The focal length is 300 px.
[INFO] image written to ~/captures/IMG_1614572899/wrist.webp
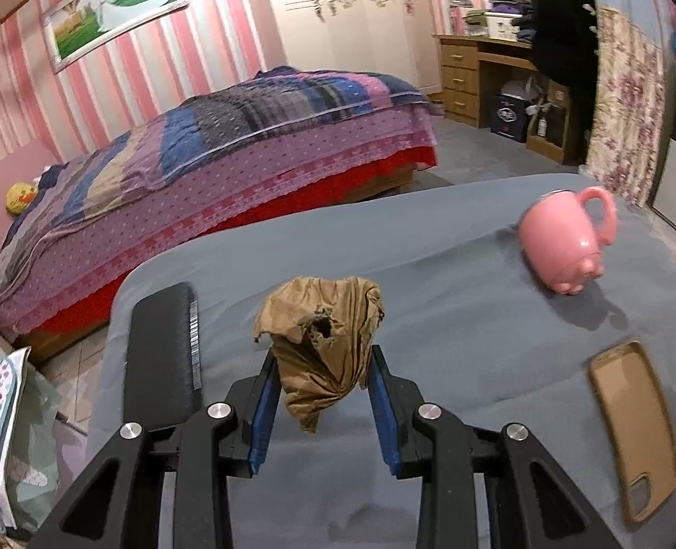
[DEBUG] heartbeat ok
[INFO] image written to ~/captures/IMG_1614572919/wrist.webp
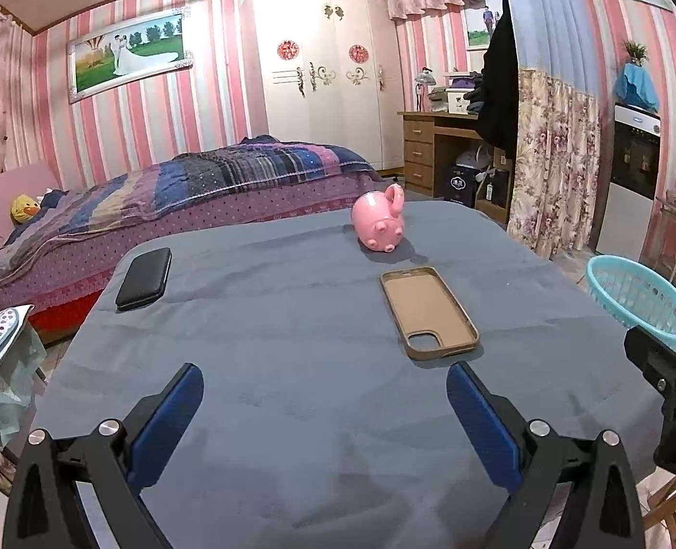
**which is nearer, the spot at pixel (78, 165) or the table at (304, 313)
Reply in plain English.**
The table at (304, 313) is closest.

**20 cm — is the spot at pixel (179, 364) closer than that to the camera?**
Nope

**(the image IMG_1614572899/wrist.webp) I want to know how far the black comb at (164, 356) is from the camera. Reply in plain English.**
The camera is 22.1 cm from the black comb at (164, 356).

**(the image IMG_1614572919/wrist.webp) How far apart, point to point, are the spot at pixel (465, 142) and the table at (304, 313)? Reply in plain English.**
Straight line: 252.2 cm.

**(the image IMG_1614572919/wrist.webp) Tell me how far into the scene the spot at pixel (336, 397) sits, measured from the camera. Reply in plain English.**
23.1 cm.

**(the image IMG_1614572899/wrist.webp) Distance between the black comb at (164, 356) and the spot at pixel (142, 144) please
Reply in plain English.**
I get 123.8 cm.

